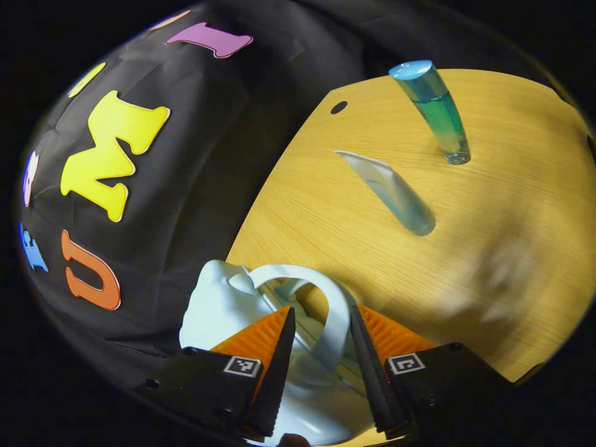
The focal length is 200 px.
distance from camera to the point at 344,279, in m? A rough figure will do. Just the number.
0.22
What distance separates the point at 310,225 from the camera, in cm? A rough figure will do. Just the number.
31
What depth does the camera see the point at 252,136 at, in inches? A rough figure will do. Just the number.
19
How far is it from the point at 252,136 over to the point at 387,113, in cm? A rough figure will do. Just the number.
35
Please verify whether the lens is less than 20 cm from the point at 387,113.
No
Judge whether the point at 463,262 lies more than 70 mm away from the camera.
Yes
